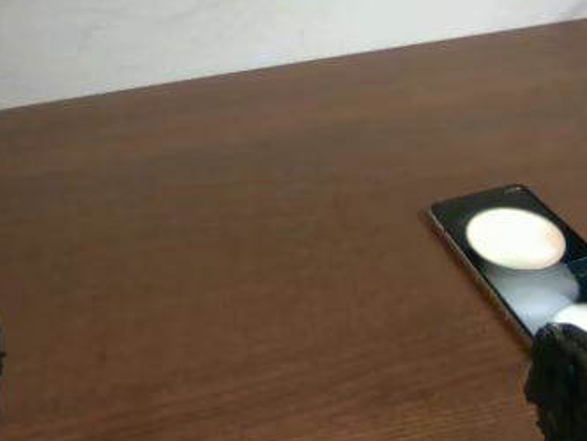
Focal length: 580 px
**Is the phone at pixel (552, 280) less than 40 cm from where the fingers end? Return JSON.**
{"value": true}

